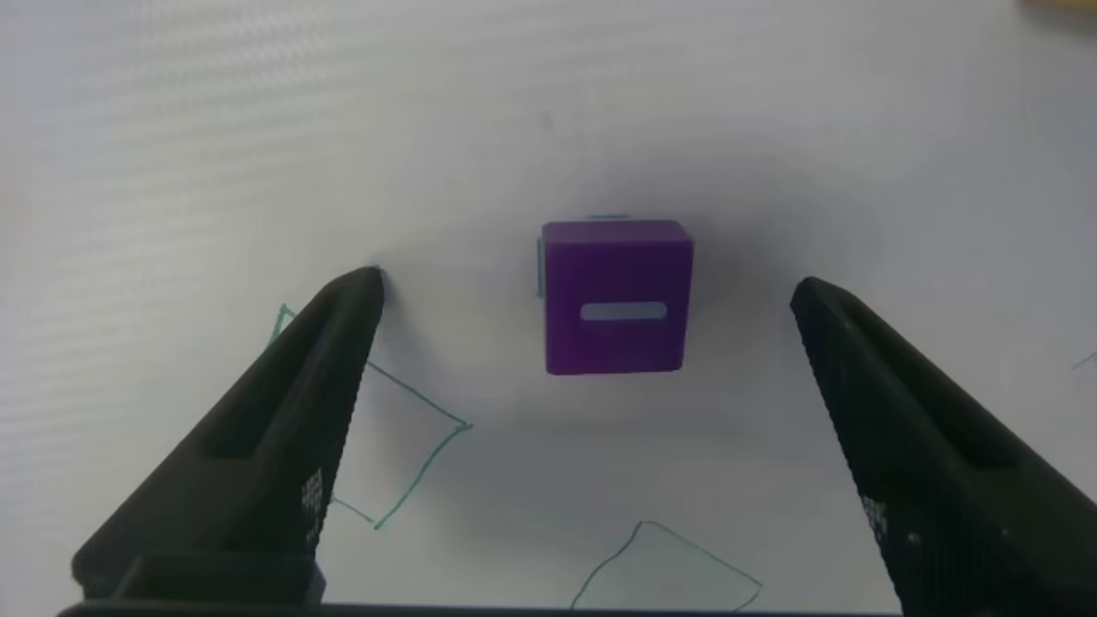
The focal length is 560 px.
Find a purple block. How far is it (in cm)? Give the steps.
Location: (619, 263)
Edge pixels: (617, 220), (621, 372)
Size in pixels = sqrt((621 - 617)^2 + (372 - 220)^2) = 152 px
Physical size: about 3.2 cm
Depth = focal length * physical size / size in pixels = 560 * 3.2 / 152 = 11.8 cm
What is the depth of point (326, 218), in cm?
11.9
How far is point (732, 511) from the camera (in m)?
0.158
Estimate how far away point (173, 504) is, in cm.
6.8
